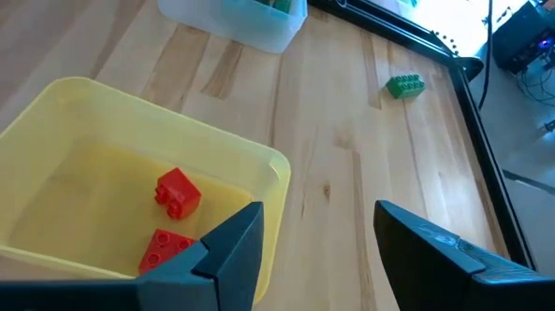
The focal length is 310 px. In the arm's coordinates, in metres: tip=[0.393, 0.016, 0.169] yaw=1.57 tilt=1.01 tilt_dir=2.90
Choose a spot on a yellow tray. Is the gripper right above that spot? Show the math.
Yellow tray: at (111, 121)
Going straight down, the gripper lands at: (231, 307)
Error right in the picture ≈ -0.122 m
Error up in the picture ≈ 0.125 m
Picture right, in the arm's axes = (cos(yaw), sin(yaw)) = (cos(1.57), sin(1.57)) = (0.001, 1.000)
Picture up, in the arm's axes = (-sin(yaw), cos(yaw)) = (-1.000, 0.001)
Move = error right × picture right + error up × picture up = -0.122 × (0.001, 1.000) + 0.125 × (-1.000, 0.001) = (-0.125, -0.122) m
Goal = tip + move = (0.393, 0.016) + (-0.125, -0.122) = (0.268, -0.106) m
Distance to move = √((-0.125)² + (-0.122)²) = 0.175 m
Lined up (within 0.02 m)? 0.175 ≥ 0.02, so no
